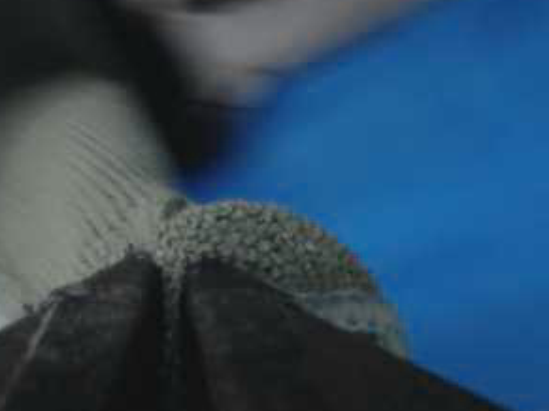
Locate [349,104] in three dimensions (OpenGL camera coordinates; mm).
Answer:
(49, 66, -814)

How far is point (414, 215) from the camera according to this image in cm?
72.9

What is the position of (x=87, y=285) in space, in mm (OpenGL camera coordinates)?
(-21, -9, -137)

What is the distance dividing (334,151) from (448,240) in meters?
0.116

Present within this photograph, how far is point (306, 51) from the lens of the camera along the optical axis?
0.871 metres

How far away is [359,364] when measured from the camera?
10.6 cm

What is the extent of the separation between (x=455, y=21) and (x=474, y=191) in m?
0.157

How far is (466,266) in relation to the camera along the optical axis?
2.265 ft

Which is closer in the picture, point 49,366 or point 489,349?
point 49,366

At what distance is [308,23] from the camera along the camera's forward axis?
35.08 inches

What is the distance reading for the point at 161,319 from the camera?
14.1 centimetres

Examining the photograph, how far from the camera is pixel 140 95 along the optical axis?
770 millimetres

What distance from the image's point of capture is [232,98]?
858 mm

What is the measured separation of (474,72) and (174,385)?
2.186 ft

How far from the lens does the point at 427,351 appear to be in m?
0.660

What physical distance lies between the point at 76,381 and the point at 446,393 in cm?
3.0

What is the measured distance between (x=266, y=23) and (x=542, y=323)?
13.91 inches

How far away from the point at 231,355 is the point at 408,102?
697mm

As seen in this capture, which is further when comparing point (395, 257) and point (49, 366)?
point (395, 257)

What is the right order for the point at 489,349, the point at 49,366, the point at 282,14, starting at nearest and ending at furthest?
the point at 49,366 < the point at 489,349 < the point at 282,14

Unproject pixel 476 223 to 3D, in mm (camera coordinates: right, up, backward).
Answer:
(114, -10, -709)

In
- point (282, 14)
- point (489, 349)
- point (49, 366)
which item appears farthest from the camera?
point (282, 14)
